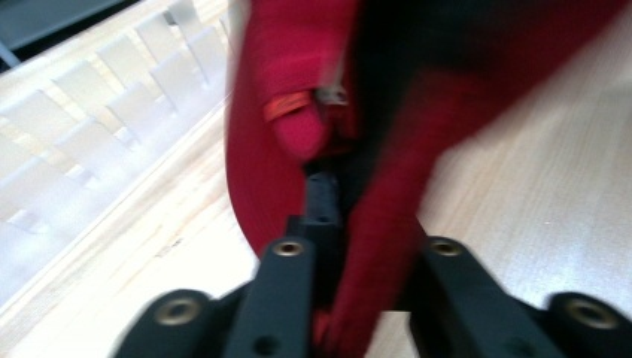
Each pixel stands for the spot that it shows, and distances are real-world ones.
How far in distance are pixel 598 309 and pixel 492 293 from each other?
17 mm

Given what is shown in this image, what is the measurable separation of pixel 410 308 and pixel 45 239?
0.250m

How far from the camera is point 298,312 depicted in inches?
2.19

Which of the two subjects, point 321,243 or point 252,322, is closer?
point 252,322

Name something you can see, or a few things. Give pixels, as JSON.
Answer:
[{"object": "small orange tag", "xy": [286, 106]}]

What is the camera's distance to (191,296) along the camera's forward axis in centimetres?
6.2

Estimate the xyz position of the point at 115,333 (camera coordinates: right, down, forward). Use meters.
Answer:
(-0.116, 0.089, 0.185)

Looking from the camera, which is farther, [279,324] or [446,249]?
[446,249]

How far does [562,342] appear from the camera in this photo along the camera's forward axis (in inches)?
2.14

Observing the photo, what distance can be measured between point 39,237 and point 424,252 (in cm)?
25.6

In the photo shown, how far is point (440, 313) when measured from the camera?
0.062 metres

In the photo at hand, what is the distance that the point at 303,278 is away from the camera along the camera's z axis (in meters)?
0.064

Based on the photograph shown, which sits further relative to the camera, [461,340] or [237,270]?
[237,270]

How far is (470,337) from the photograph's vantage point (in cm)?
5.1

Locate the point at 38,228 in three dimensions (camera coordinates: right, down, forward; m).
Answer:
(-0.191, 0.034, 0.221)

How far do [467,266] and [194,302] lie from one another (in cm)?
5.5

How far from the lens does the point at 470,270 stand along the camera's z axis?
0.067 metres

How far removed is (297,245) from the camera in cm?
7.4
